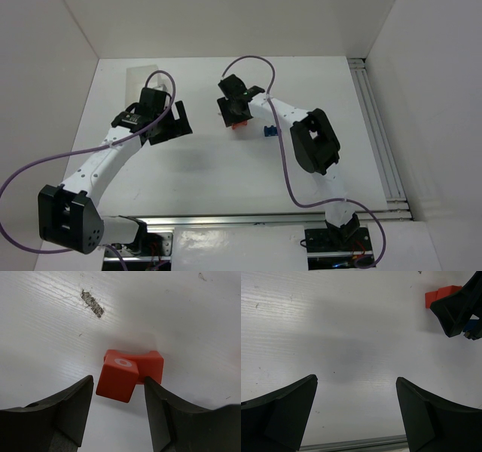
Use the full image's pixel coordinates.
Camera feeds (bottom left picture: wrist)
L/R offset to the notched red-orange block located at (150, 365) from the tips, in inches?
right: 1.3
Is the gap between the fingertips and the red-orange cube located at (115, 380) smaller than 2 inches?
Yes.
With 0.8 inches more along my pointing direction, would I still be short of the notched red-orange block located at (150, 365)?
No.
